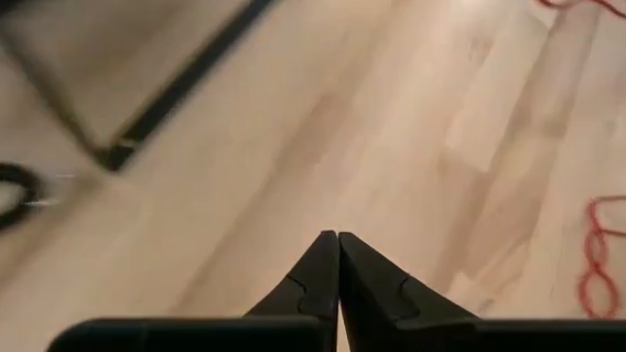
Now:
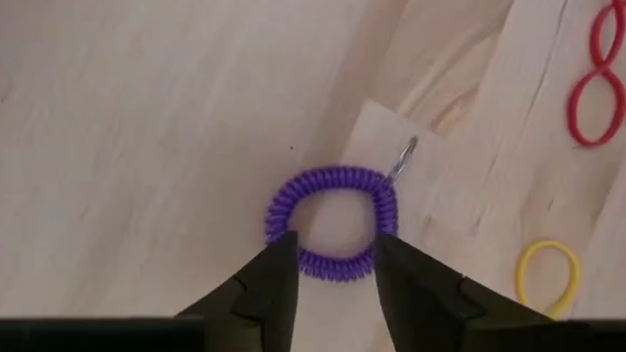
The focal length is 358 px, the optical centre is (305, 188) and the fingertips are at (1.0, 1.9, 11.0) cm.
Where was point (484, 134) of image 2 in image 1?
[529, 302]
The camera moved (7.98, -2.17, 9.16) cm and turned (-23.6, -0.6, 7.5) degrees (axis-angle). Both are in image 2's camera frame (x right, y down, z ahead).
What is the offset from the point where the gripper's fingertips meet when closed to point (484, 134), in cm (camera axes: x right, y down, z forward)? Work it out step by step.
Same point in image 1: (529, 302)
Lens distortion: small
Without the rotation = (529, 302) rotated by (23.6, 0.6, -7.5) degrees = (531, 122)
Disparity in x = 531 - 484 = 47 px
Pixels from centre = 531 - 305 = 226 px
Depth = (focal length × move right - pixels from centre × move ahead) / disparity = (358 × 7.98 - 226 × 9.16) / 47 = (2856.84 - 2070.16) / 47 = 786.68 / 47 = 16.7 cm
Right of the camera = (x - centre x) × depth / focal length = (484 - 305) × 16.7 / 358 = 8.3 cm
Down from the camera = (y - centre y) × depth / focal length = (134 - 188) × 16.7 / 358 = -2.5 cm
From the fingertips = (right, down, depth) - fingertips = (8.3, -2.5, 16.7) - (1.0, 1.9, 11.0) = (7.3, -4.4, 5.7) cm
Between the fingers? no
